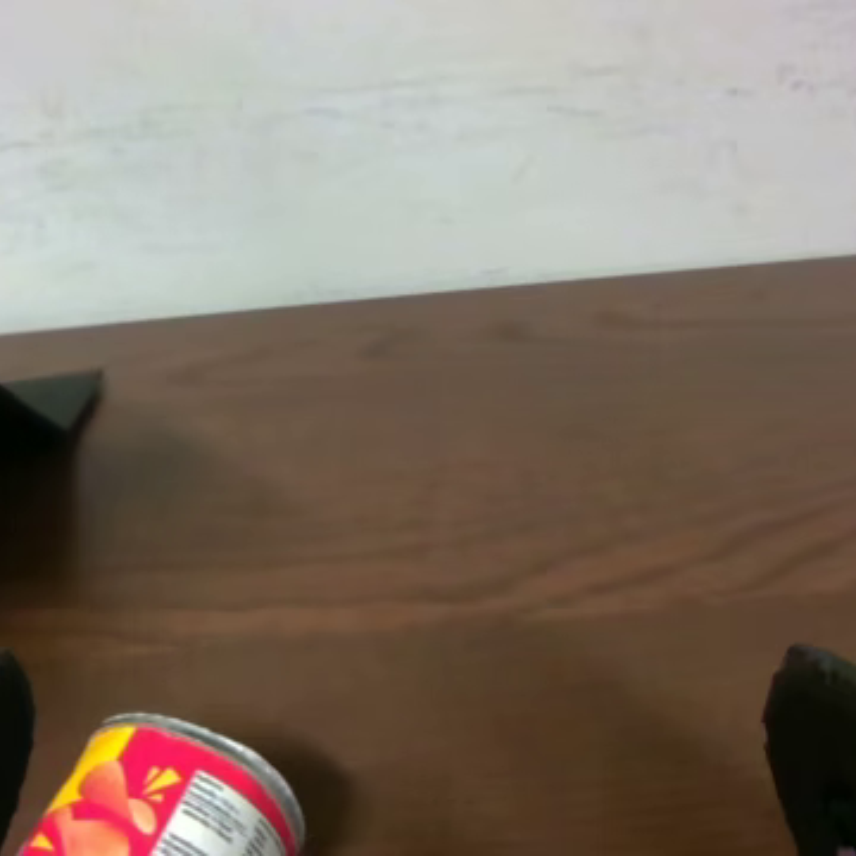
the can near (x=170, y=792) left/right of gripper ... left
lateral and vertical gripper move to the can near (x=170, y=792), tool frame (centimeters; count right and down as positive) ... (-5, 9)
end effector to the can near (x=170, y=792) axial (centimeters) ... 6
